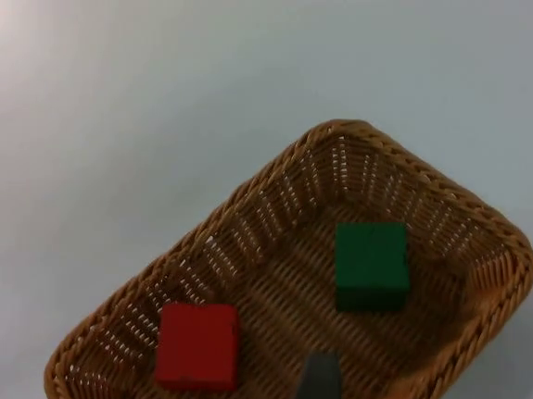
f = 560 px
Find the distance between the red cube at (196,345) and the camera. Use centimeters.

Around 36.0 cm.

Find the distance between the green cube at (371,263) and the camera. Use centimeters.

Around 38.0 cm.

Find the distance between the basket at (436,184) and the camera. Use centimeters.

Around 40.4 cm.

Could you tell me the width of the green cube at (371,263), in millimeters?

Around 49 mm.

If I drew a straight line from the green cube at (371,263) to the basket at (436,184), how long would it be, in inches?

Around 3.1 in.

